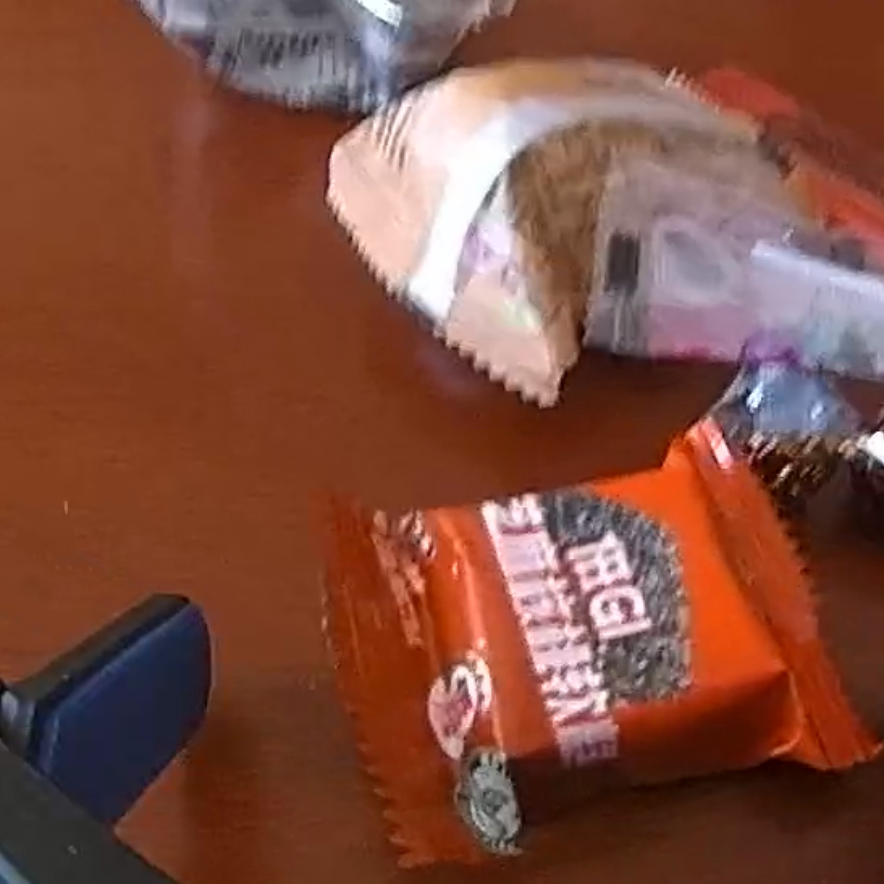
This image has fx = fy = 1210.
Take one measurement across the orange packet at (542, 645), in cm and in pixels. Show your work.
Real size ≈ 6.4 cm
Endpoints: (344, 697), (805, 578)
Size in the image = √((805 − 344)² + (697 − 578)²) = 476 px
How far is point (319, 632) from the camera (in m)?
0.176
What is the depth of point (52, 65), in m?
0.288
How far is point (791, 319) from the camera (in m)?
0.192
